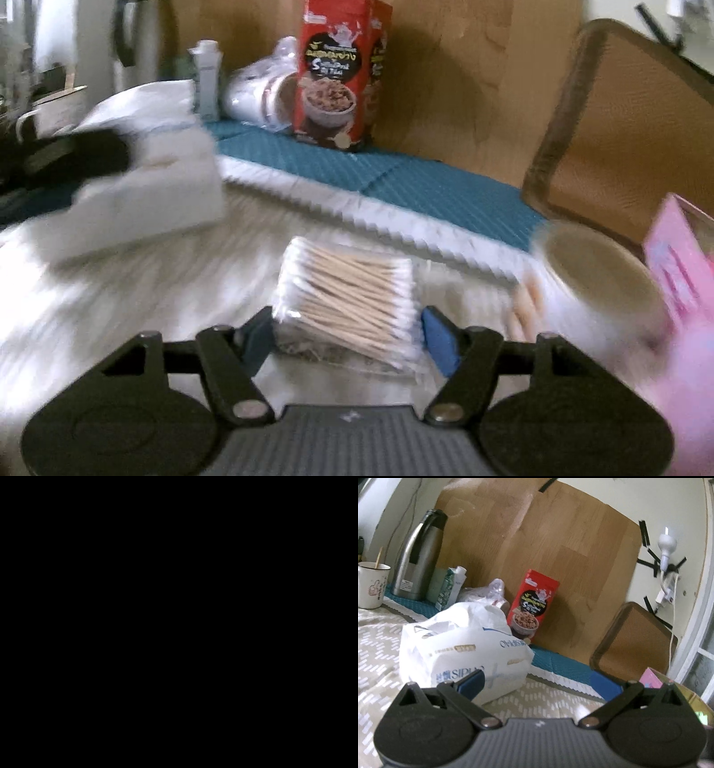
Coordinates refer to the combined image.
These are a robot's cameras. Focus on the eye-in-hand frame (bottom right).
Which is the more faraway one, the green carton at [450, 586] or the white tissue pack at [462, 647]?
The green carton
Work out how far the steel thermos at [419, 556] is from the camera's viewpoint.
About 340 mm
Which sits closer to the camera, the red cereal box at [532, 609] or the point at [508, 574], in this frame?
The red cereal box at [532, 609]
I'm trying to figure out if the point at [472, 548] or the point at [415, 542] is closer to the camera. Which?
The point at [415, 542]
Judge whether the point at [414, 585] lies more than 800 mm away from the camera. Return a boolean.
False
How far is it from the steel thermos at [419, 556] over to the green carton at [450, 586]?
About 127 mm
